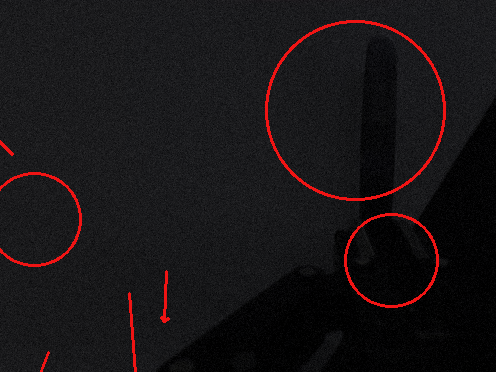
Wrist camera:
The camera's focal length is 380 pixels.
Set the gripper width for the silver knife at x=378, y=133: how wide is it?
Approx. 1.5 centimetres
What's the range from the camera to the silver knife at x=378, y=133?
Approx. 16.4 centimetres
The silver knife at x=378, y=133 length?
Approx. 7.7 centimetres
